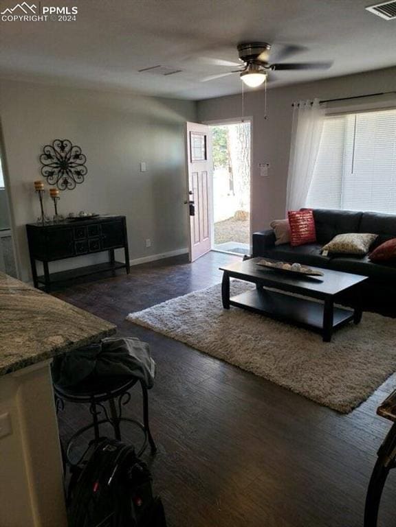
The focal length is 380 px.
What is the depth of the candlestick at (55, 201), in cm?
471.9
